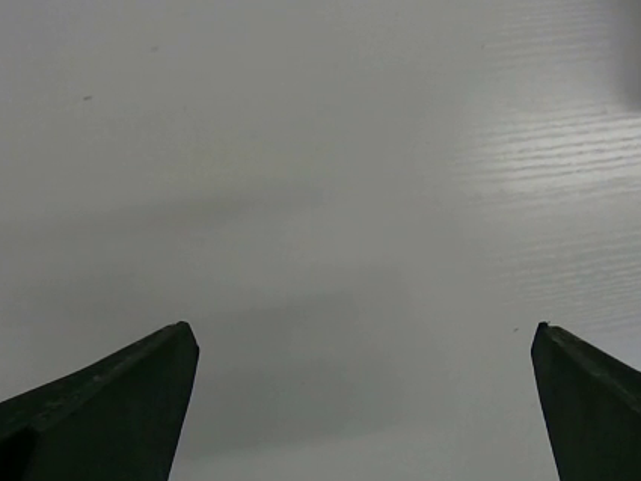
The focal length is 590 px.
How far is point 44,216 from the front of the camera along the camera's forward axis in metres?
0.316

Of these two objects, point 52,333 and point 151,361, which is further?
point 52,333

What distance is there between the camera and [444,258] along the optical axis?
0.952 ft

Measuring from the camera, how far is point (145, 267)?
12.24 inches

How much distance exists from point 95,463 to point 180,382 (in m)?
0.041

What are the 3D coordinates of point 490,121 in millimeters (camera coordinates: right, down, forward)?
(83, -58, 282)

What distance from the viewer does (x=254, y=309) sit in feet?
1.002

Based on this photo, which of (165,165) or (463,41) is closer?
(463,41)

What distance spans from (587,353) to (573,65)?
20.6 centimetres

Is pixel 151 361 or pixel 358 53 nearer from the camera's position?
pixel 151 361

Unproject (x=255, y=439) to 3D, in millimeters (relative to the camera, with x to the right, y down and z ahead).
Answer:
(-33, 104, 311)

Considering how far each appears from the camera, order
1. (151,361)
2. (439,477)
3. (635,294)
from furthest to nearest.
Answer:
1. (439,477)
2. (635,294)
3. (151,361)

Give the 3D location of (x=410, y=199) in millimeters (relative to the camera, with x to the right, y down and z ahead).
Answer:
(45, -20, 290)

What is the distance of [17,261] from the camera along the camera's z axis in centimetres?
32.0

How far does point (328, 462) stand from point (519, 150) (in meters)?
0.187

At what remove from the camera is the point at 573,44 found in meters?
0.274

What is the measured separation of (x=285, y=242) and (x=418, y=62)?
109mm

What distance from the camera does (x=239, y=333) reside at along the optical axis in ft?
1.009

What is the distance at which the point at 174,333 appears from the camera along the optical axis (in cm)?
14.2

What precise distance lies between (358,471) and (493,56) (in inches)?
8.68

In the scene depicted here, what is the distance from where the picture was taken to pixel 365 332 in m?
0.299

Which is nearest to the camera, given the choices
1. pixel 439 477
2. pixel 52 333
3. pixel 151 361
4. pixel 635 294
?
pixel 151 361

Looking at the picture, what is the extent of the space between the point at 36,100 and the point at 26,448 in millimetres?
265
